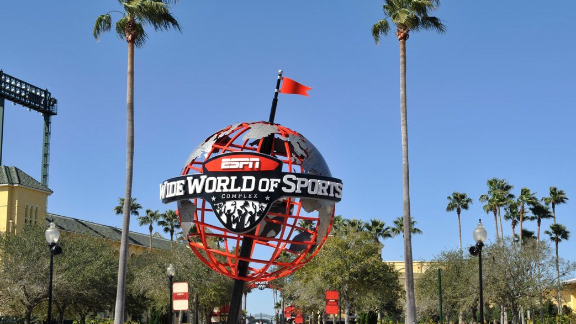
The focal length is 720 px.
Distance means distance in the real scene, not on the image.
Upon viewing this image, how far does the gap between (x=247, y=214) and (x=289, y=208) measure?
1655 millimetres

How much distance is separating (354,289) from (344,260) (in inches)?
112

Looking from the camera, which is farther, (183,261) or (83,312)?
(183,261)

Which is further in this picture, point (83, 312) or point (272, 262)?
point (83, 312)

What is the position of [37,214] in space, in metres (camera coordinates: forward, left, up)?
(69.27, 24.20, -5.13)

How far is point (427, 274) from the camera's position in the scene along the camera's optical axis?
230ft

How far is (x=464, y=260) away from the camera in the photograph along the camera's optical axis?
63.0 meters

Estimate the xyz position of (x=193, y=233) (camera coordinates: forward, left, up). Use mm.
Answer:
(21445, 2811, -2121)

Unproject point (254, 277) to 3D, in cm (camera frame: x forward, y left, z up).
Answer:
(1923, 90, -307)

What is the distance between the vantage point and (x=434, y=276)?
6811cm

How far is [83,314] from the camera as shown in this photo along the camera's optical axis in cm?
4934

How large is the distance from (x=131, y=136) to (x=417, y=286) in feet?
161

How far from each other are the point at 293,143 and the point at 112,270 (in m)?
34.8

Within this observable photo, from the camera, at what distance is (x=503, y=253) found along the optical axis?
50.4 meters

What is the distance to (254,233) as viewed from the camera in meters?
19.0

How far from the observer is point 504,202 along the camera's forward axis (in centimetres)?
6994

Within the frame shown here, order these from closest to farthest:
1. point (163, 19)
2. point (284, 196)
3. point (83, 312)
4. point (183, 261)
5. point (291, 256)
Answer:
point (284, 196)
point (163, 19)
point (83, 312)
point (183, 261)
point (291, 256)

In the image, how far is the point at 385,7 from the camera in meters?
30.6

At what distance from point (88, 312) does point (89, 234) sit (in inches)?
539

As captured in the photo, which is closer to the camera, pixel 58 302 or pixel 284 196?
pixel 284 196

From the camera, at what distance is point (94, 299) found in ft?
152

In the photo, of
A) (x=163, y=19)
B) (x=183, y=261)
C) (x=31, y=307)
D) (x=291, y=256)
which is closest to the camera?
(x=163, y=19)

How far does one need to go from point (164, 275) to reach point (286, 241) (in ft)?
142
